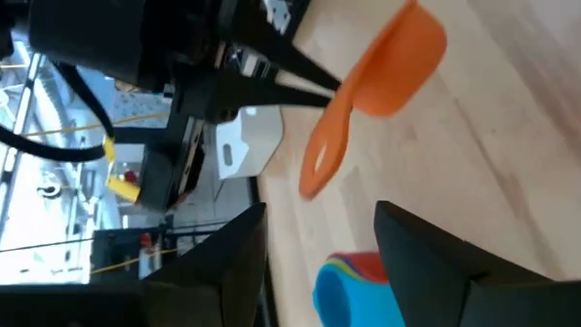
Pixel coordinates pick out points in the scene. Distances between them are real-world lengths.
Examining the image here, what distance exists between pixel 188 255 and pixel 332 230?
362 mm

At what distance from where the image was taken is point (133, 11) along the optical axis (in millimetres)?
121

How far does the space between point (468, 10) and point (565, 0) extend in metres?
0.067

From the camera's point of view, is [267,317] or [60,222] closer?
[267,317]

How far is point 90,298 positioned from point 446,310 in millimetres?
64

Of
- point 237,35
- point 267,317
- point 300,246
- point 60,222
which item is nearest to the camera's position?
point 237,35

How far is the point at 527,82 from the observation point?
0.642 ft

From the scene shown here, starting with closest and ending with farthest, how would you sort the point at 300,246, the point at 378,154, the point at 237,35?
1. the point at 237,35
2. the point at 378,154
3. the point at 300,246

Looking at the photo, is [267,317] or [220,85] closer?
[220,85]

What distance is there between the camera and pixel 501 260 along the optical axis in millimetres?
62

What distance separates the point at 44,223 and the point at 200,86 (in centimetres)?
450.8

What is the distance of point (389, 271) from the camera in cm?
9.5

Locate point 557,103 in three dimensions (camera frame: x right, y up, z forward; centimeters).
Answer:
(15.7, 3.5, 18.0)

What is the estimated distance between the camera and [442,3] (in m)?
0.259

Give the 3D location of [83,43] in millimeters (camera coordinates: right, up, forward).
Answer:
(-81, 47, 124)

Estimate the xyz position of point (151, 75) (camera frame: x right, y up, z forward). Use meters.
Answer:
(-0.066, 0.042, 0.152)

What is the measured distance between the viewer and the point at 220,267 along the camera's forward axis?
0.205 ft

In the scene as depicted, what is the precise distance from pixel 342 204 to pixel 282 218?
20.8cm

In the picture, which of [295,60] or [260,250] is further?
[295,60]

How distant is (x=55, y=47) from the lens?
12.3 cm

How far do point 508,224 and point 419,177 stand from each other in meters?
0.084

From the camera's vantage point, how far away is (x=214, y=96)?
16.2 centimetres

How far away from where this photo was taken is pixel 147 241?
282.3cm
